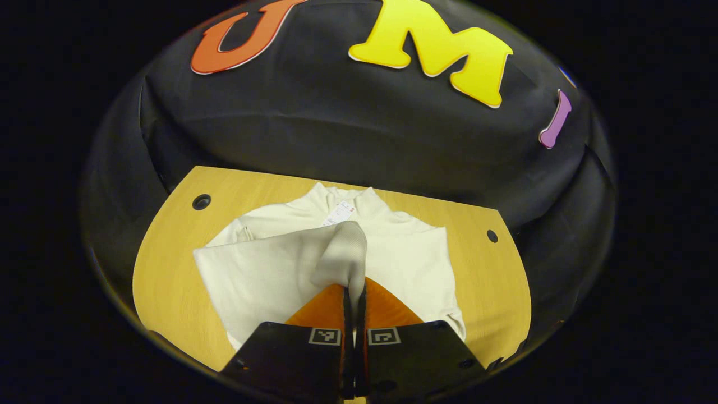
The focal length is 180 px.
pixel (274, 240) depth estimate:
264mm
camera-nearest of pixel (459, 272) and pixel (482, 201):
pixel (459, 272)
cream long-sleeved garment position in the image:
(409, 258)
